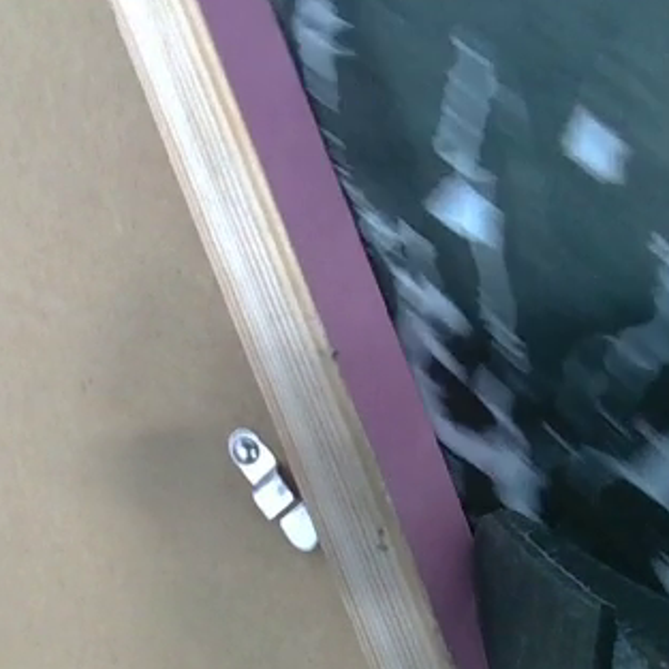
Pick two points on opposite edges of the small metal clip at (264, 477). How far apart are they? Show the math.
Physical size ≈ 2.5 cm
Opposite edges: (236, 430), (307, 549)
Size in pixels = √((307 − 236)² + (549 − 430)²) = 139 px
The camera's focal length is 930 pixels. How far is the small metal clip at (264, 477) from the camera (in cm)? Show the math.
Distance from the camera = focal length × physical size ÷ size in pixels = 930 × 2.5 ÷ 139 = 16.7 cm
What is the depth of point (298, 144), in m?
0.143
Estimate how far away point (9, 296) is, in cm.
19.3
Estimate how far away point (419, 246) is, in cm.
14.3
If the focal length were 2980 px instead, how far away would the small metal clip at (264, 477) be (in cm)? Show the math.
Distance from the camera = focal length × physical size ÷ size in pixels = 2980 × 2.5 ÷ 139 = 53.6 cm
